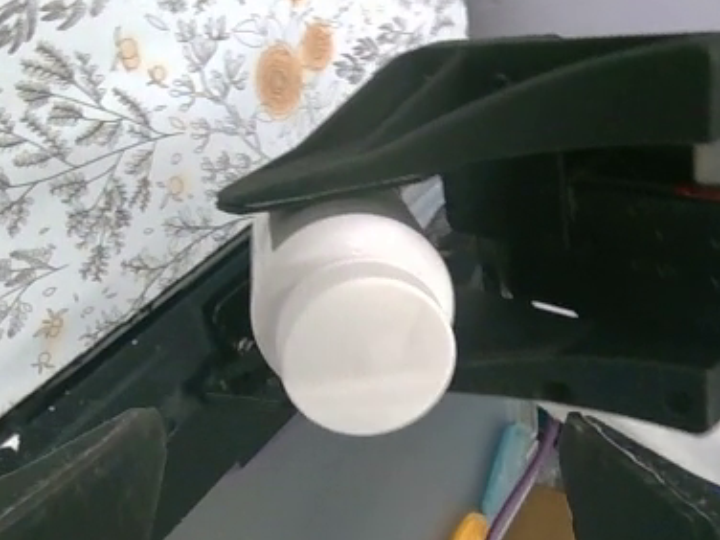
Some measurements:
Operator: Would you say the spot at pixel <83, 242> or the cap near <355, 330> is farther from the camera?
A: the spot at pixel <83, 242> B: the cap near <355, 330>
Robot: A
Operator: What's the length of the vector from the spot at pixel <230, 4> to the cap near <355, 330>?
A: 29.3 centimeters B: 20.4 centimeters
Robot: A
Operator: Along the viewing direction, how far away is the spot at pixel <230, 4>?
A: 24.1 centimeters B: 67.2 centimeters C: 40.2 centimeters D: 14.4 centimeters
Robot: C
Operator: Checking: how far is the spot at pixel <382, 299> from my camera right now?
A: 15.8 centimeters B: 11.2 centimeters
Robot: A
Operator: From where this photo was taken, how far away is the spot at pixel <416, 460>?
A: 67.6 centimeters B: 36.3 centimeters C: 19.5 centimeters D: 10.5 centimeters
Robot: A
